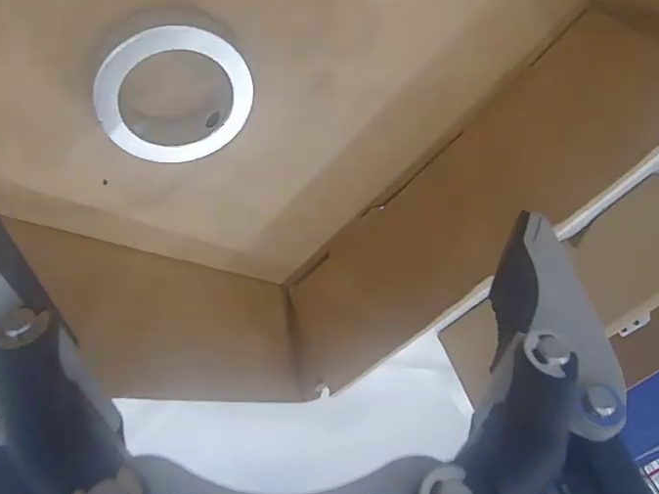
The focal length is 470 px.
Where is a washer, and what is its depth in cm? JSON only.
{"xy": [183, 139], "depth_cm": 16.2}
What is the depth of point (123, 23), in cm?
14.2
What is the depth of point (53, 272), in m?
0.178
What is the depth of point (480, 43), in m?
0.190
